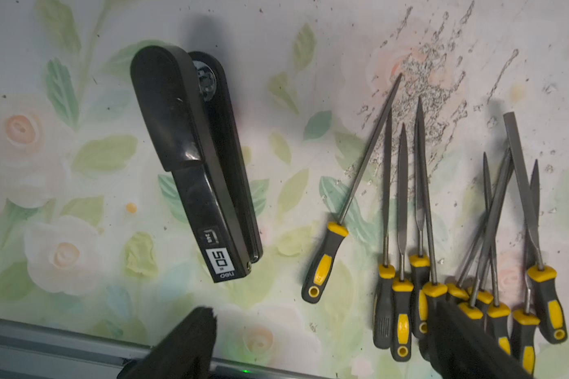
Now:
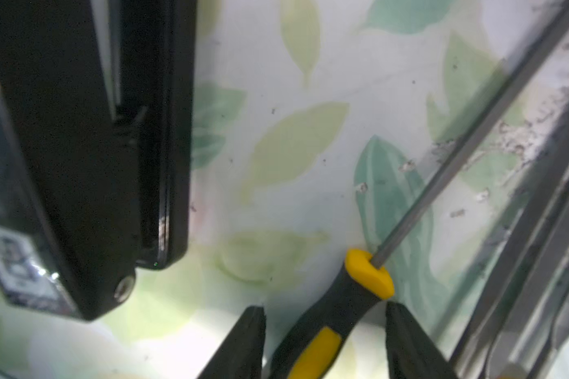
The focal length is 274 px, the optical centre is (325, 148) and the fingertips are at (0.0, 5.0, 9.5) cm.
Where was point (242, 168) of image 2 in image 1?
[276, 208]
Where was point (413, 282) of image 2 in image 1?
[358, 227]
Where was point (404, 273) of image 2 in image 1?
[354, 224]
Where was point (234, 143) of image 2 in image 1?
[270, 199]
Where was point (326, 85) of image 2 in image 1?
[297, 165]
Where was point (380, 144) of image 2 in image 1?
[325, 178]
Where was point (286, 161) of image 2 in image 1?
[292, 198]
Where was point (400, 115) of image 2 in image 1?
[328, 165]
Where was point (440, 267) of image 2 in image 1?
[366, 216]
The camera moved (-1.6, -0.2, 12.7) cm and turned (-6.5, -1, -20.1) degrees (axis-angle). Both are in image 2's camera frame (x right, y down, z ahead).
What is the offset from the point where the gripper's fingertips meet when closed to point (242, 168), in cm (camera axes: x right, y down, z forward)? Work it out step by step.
In image 1: (276, 208)
Lens distortion: small, but non-square pixels can throw off triangulation
Depth by eye ≈ 8.5 cm
Right of the camera = (x − centre x) × depth / focal length = (242 − 325) × 8.5 / 274 = -2.6 cm
Down from the camera = (y − centre y) × depth / focal length = (168 − 148) × 8.5 / 274 = 0.6 cm
Offset = (right, down, depth) − fingertips = (-2.6, 0.6, 8.5) − (0.0, 5.0, 9.5) = (-2.6, -4.4, -1.0) cm
Would closing now pinch that exact spot? no
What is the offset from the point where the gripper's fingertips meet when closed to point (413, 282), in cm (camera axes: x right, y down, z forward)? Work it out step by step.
In image 1: (358, 227)
Lens distortion: small
Corrected for the turn = (358, 227) rotated by (6.5, 1, 20.1) degrees = (339, 202)
Disparity in y = 202 − 282 = -80 px
Pixels from centre = 202 − 148 = 54 px
Depth = (focal length × move down − pixels from centre × move ahead) / disparity = (274 × (-0.2) − 54 × 12.7) / (-80) = (-54.8 − 685.8) / (-80) = -740.6 / (-80) = 9.3 cm
Right of the camera ≈ 3.0 cm
Down from the camera ≈ 4.2 cm
Offset = (right, down, depth) − fingertips = (3.0, 4.2, 9.3) − (0.0, 5.0, 9.5) = (3.0, -0.8, -0.2) cm
Would closing now pinch that exact spot? maybe
